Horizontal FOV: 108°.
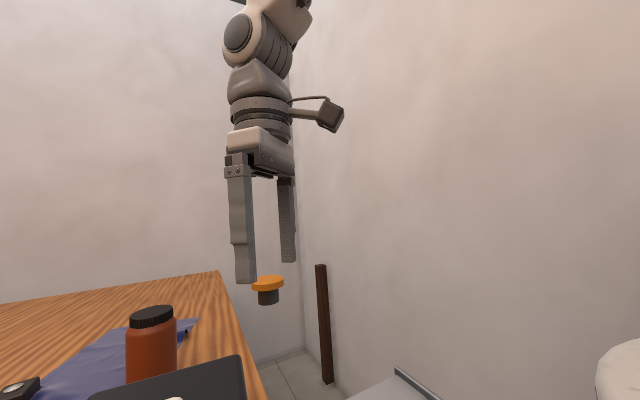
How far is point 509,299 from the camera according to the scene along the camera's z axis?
0.590m

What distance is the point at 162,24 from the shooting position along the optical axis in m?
1.532

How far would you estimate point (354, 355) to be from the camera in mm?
1214

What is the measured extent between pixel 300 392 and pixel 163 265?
3.586 ft

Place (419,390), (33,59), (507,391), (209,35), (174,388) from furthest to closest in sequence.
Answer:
(209,35), (33,59), (507,391), (419,390), (174,388)

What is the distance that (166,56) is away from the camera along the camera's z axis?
60.14 inches

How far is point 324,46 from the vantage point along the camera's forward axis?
54.16 inches

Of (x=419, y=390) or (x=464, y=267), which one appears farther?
(x=464, y=267)

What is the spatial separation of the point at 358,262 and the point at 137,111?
1.571m

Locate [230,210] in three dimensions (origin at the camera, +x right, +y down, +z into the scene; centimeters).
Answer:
(-8.3, 1.0, 21.8)

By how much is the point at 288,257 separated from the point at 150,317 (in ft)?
0.790

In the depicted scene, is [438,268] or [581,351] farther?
[438,268]

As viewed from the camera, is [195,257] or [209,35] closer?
[195,257]

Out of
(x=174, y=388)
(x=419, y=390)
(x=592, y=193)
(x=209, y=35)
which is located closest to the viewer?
(x=174, y=388)

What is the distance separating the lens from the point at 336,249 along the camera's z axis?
1.337 m

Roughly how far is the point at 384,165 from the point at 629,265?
670mm

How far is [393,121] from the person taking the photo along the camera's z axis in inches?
36.03

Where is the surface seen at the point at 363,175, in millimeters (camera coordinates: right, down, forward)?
(202, -113, 1094)

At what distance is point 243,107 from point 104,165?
5.230 ft

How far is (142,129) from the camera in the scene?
1.437 m

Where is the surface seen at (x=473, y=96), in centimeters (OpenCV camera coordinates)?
(42.2, -28.4, 64.9)

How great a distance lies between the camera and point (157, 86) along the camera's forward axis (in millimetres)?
1491

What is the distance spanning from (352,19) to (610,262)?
125.5 centimetres
